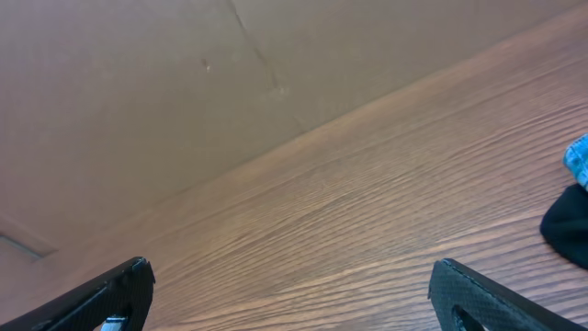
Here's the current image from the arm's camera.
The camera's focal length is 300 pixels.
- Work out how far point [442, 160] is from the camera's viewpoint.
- 36.3 centimeters
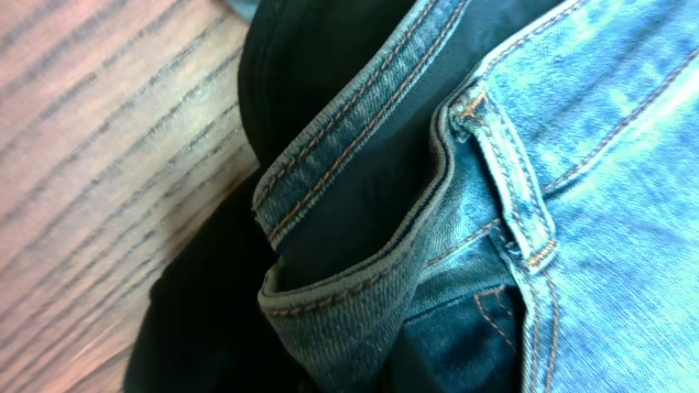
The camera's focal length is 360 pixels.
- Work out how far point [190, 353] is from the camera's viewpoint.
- 10.4 centimeters
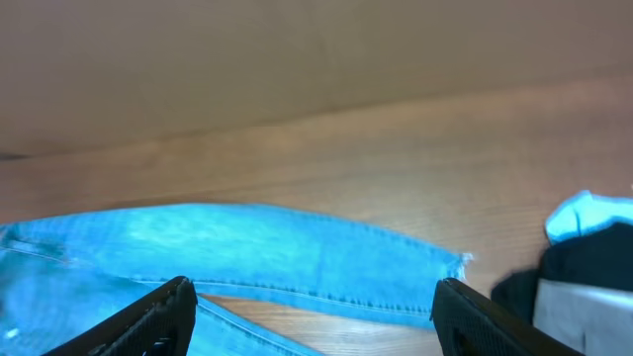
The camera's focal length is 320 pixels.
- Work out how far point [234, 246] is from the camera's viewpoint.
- 60.9 centimeters
